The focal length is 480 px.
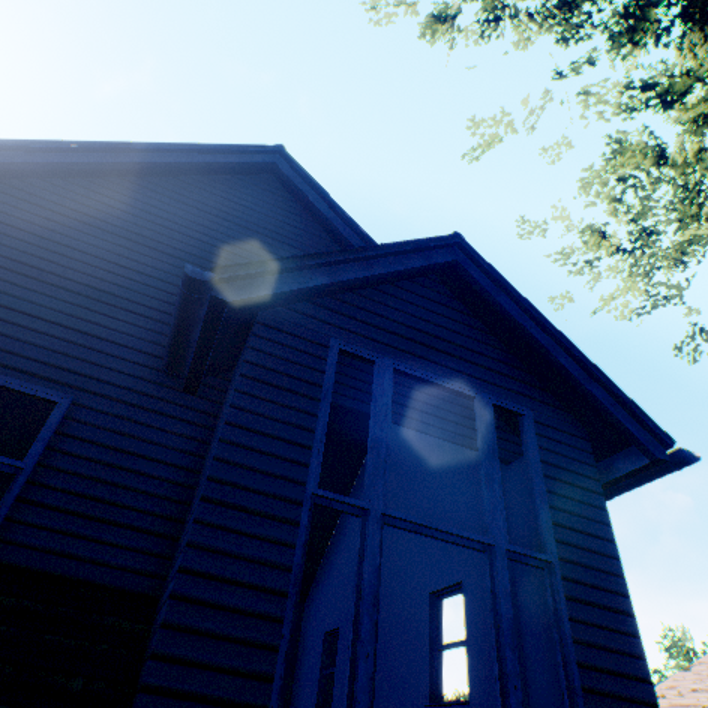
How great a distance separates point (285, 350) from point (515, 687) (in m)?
3.32

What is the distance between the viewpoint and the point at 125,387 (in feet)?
16.4

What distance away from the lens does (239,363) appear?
5055 millimetres

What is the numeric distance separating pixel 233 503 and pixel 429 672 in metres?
5.99

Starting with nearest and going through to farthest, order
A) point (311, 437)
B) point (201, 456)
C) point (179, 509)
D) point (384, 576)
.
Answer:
point (311, 437) < point (179, 509) < point (201, 456) < point (384, 576)

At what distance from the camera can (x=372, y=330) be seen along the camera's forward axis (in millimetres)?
5373

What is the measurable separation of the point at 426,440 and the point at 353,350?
5855 mm

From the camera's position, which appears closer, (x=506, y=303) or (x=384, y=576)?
(x=506, y=303)

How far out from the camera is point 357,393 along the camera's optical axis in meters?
6.27

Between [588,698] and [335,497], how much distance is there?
8.34 ft

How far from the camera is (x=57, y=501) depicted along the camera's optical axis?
4.17 m

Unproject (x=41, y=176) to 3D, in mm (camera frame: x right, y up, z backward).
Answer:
(-4130, 2348, -6065)

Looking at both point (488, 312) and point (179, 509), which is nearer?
point (179, 509)

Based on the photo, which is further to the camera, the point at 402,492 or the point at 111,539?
the point at 402,492

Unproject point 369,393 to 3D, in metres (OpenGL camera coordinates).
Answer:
(0.20, -0.52, -6.36)

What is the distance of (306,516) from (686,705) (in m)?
14.0

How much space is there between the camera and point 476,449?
6.58 m

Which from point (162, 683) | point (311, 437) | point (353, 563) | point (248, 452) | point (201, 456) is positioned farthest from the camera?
point (353, 563)

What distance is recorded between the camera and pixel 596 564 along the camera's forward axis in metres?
4.81

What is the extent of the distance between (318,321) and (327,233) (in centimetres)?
325

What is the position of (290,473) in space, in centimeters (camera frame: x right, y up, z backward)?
(-54, -99, -401)

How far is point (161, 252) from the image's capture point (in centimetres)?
623

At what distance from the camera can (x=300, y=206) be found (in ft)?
26.4
